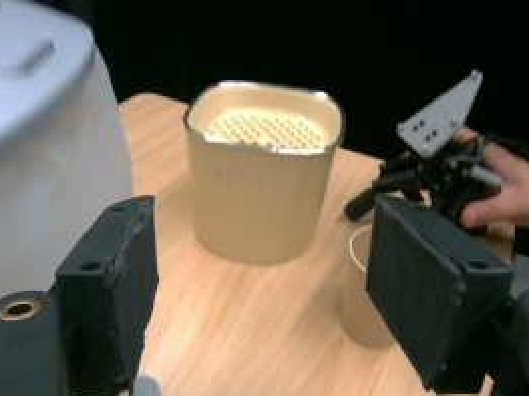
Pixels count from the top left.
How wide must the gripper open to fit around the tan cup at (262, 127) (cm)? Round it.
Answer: Approximately 12 cm.
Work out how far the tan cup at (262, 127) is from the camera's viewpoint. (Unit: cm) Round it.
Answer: Approximately 44 cm.
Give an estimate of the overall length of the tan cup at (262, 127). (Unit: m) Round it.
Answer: Approximately 0.19 m.
